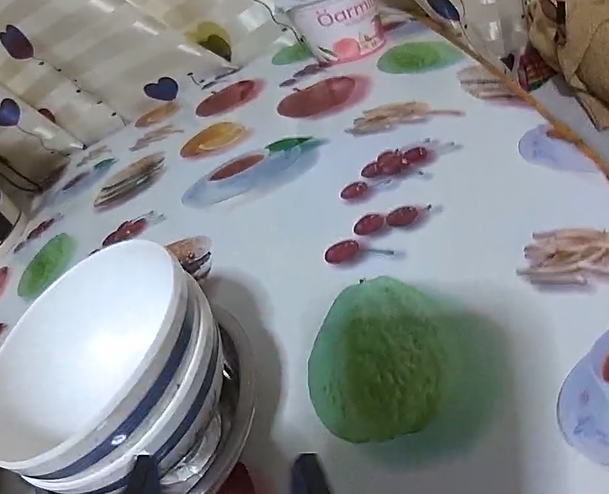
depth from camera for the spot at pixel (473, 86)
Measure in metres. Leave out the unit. 0.359
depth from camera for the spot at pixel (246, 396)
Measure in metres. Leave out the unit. 0.178
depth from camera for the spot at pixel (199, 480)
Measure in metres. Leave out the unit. 0.152
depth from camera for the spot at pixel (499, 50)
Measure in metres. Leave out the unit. 0.637
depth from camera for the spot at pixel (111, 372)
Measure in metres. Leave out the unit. 0.201
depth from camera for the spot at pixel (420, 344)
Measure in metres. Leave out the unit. 0.207
